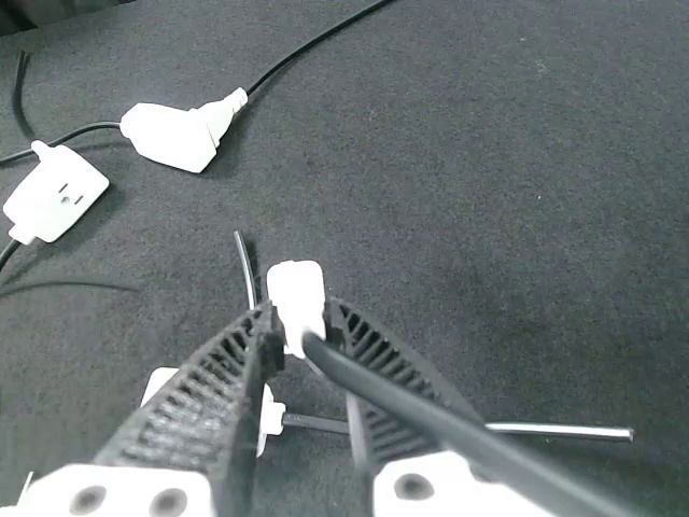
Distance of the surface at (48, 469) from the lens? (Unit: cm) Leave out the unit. 21.4
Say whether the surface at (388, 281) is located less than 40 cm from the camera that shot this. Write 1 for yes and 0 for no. 1
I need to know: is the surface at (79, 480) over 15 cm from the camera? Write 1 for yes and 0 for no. 0
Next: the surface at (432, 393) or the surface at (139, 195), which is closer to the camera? surface at (432, 393)
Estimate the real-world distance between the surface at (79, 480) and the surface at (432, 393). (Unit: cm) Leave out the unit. 6.2
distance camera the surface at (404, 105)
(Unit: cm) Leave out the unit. 27.7
